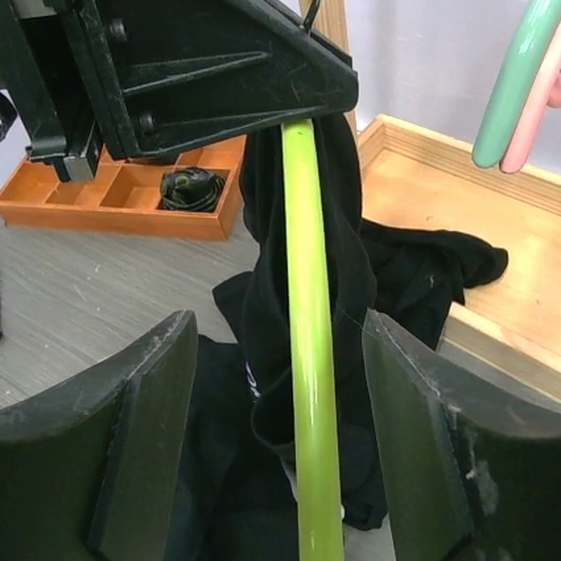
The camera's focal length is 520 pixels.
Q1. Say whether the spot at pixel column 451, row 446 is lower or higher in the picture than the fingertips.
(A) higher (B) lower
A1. B

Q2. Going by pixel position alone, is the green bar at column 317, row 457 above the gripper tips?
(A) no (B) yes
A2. A

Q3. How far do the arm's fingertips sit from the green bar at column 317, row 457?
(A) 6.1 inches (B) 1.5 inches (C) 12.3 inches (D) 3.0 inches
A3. B

